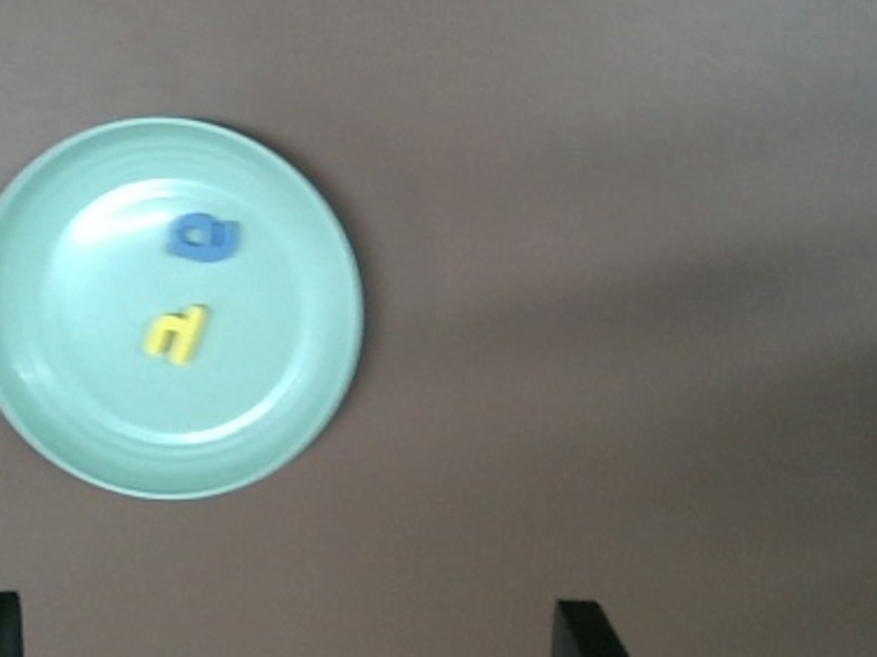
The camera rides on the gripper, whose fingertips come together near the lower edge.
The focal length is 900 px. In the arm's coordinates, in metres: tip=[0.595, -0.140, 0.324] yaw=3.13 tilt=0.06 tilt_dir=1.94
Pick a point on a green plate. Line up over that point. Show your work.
Green plate: at (165, 300)
Where the gripper would land: (314, 338)
Error right in the image ~ -0.079 m
Error up in the image ~ 0.021 m
Image right, in the arm's axes = (cos(yaw), sin(yaw)) = (cos(3.13), sin(3.13)) = (-1.000, 0.012)
Image up, in the arm's axes = (-sin(yaw), cos(yaw)) = (-0.012, -1.000)
Move = error right * image right + error up * image up = -0.079 * (-1.000, 0.012) + 0.021 * (-0.012, -1.000) = (0.079, -0.022) m
Target = tip + move = (0.595, -0.140) + (0.079, -0.022) = (0.674, -0.162) m
Distance to move = sqrt(0.079**2 + (-0.022)**2) = 0.082 m
Lined up already (within 0.02 m)? 0.082 >= 0.02, so no
